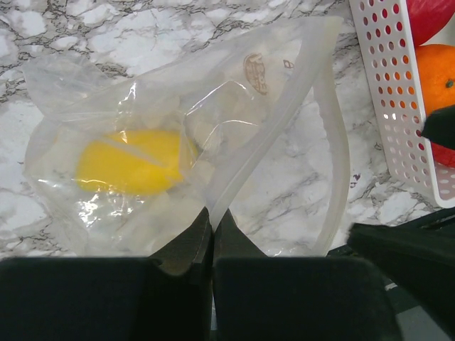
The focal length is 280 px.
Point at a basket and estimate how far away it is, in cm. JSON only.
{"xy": [381, 20], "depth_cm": 26.2}
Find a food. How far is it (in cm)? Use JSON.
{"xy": [435, 58], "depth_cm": 26.4}
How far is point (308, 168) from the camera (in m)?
0.348
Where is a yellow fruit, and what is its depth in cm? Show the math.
Location: (109, 168)
Edges: (79, 162), (190, 162)
Apparent size = 190 - 79 = 111 px
True size ~ 11.8 cm
Depth = focal length * true size / apparent size = 280 * 11.8 / 111 = 29.8 cm
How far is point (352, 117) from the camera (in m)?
0.338
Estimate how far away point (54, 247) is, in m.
0.326
